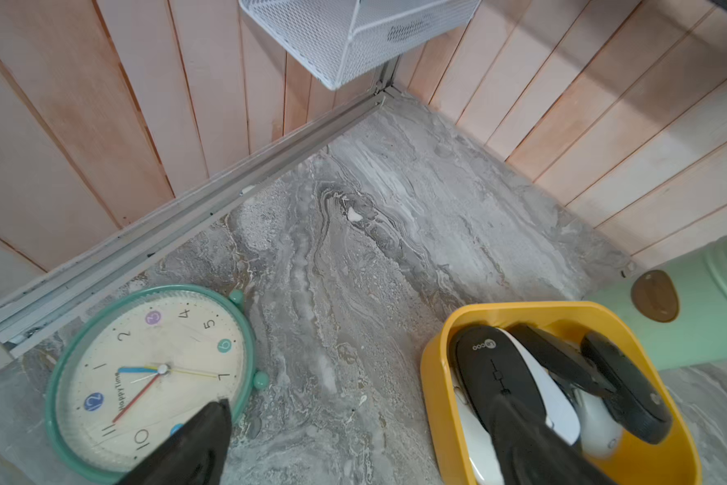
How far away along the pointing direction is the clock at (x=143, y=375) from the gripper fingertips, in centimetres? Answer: Looks like 7.4 centimetres.
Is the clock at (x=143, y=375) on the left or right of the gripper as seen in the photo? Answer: Left for the clock at (x=143, y=375).
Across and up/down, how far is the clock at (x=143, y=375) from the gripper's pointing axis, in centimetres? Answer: You'd move 15.3 centimetres left and 7.2 centimetres down.
